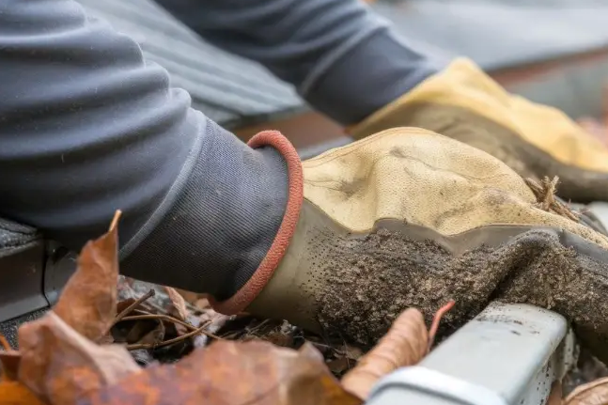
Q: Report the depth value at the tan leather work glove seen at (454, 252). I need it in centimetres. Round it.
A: About 59 centimeters
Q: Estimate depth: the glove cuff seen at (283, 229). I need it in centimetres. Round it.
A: About 61 centimeters
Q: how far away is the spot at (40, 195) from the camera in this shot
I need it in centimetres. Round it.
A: About 57 centimeters
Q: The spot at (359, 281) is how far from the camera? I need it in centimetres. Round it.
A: About 61 centimeters
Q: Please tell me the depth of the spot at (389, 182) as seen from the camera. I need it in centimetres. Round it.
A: About 63 centimeters
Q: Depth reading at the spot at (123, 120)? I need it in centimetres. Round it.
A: About 58 centimeters
